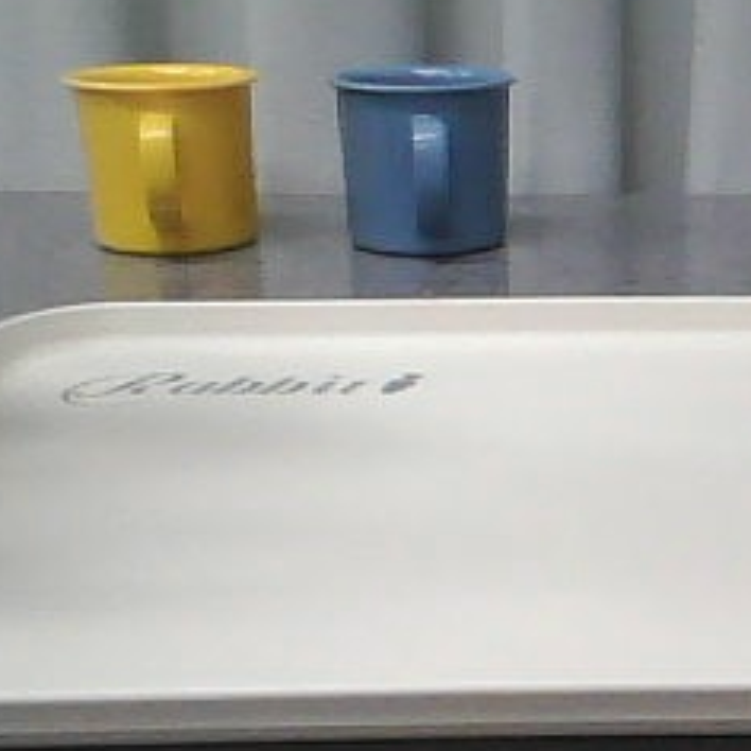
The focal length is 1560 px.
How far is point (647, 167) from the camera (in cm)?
82.3
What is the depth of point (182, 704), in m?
0.258
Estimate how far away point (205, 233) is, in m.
0.632
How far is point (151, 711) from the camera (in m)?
0.259
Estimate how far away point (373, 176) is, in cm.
62.5
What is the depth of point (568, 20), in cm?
73.8
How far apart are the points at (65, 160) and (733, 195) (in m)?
0.328
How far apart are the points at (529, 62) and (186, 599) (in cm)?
52.6
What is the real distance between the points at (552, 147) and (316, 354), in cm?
31.1
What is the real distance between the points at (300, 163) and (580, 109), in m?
0.139
